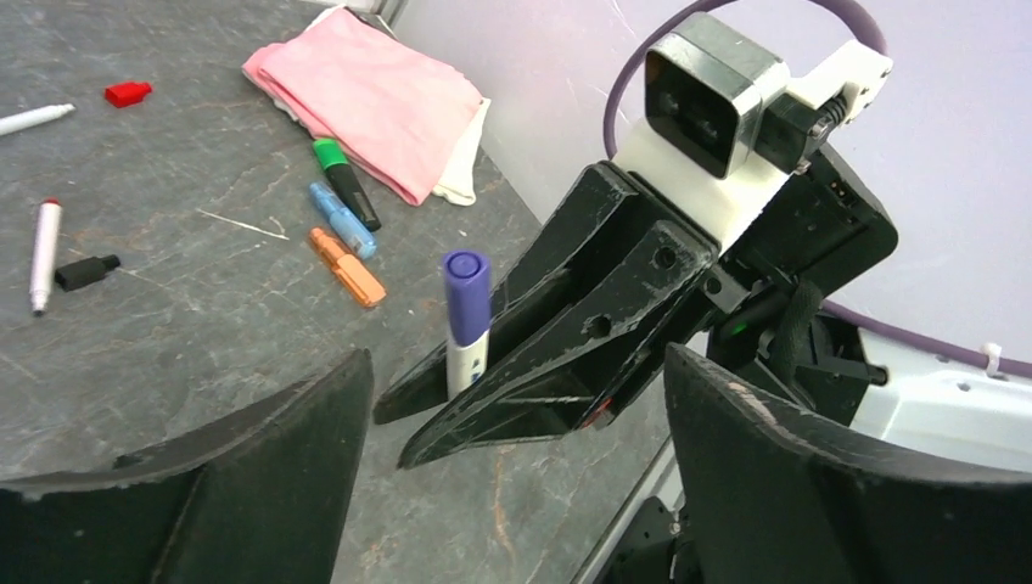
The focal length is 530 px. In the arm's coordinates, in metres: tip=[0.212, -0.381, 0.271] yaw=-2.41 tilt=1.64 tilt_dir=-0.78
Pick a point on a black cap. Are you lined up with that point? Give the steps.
Black cap: pixel (88, 270)
Going straight down, the gripper lands at: (439, 425)
Offset right in the image ≈ -0.158 m
Offset up in the image ≈ 0.149 m
Image right, in the arm's axes = (cos(yaw), sin(yaw)) = (cos(-2.41), sin(-2.41)) = (-0.744, -0.668)
Image up, in the arm's axes = (-sin(yaw), cos(yaw)) = (0.668, -0.744)
Move = offset right × image right + offset up × image up = -0.158 × (-0.744, -0.668) + 0.149 × (0.668, -0.744) = (0.217, -0.005) m
Goal = tip + move = (0.212, -0.381) + (0.217, -0.005) = (0.429, -0.386) m
Distance to move = √(0.217² + (-0.005)²) = 0.217 m
Lined up (within 0.02 m)? 0.217 ≥ 0.02, so no
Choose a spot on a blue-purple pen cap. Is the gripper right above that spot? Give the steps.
Blue-purple pen cap: pixel (467, 264)
Going straight down, the gripper lands at: (439, 425)
Offset right in the image ≈ -0.026 m, ignoring height (the point only appears right of the landing spot because of the viewpoint)
Offset up in the image ≈ 0.010 m
Image right, in the arm's axes = (cos(yaw), sin(yaw)) = (cos(-2.41), sin(-2.41)) = (-0.744, -0.668)
Image up, in the arm's axes = (-sin(yaw), cos(yaw)) = (0.668, -0.744)
Move = offset right × image right + offset up × image up = -0.026 × (-0.744, -0.668) + 0.010 × (0.668, -0.744) = (0.026, 0.010) m
Goal = tip + move = (0.212, -0.381) + (0.026, 0.010) = (0.238, -0.371) m
Distance to move = √(0.026² + 0.010²) = 0.028 m
Lined up (within 0.02 m)? 0.028 ≥ 0.02, so no
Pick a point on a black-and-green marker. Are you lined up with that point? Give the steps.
Black-and-green marker: pixel (338, 170)
Going straight down, the gripper lands at: (439, 425)
Offset right in the image ≈ -0.049 m
Offset up in the image ≈ 0.349 m
Image right, in the arm's axes = (cos(yaw), sin(yaw)) = (cos(-2.41), sin(-2.41)) = (-0.744, -0.668)
Image up, in the arm's axes = (-sin(yaw), cos(yaw)) = (0.668, -0.744)
Move = offset right × image right + offset up × image up = -0.049 × (-0.744, -0.668) + 0.349 × (0.668, -0.744) = (0.270, -0.227) m
Goal = tip + move = (0.212, -0.381) + (0.270, -0.227) = (0.482, -0.608) m
Distance to move = √(0.270² + (-0.227)²) = 0.353 m
Lined up (within 0.02 m)? 0.353 ≥ 0.02, so no
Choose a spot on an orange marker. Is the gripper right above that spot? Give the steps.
Orange marker: pixel (342, 262)
Going straight down, the gripper lands at: (439, 425)
Offset right in the image ≈ -0.016 m
Offset up in the image ≈ 0.244 m
Image right, in the arm's axes = (cos(yaw), sin(yaw)) = (cos(-2.41), sin(-2.41)) = (-0.744, -0.668)
Image up, in the arm's axes = (-sin(yaw), cos(yaw)) = (0.668, -0.744)
Move = offset right × image right + offset up × image up = -0.016 × (-0.744, -0.668) + 0.244 × (0.668, -0.744) = (0.175, -0.171) m
Goal = tip + move = (0.212, -0.381) + (0.175, -0.171) = (0.387, -0.552) m
Distance to move = √(0.175² + (-0.171)²) = 0.245 m
Lined up (within 0.02 m)? 0.245 ≥ 0.02, so no
